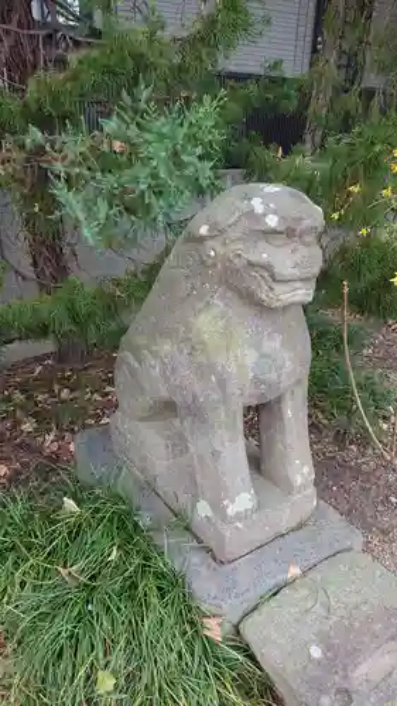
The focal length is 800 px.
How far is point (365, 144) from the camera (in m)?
1.557
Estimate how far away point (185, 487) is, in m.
1.669
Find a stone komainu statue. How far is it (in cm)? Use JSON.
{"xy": [228, 370], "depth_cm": 144.8}
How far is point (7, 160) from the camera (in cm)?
159.3
